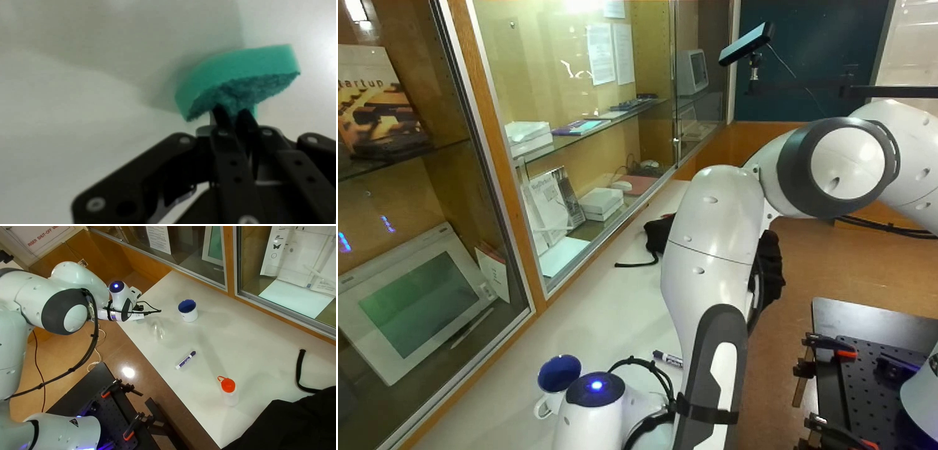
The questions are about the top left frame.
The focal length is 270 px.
Input: Check the length of the green sponge located at <243, 65>.
Output: about 2.5 inches
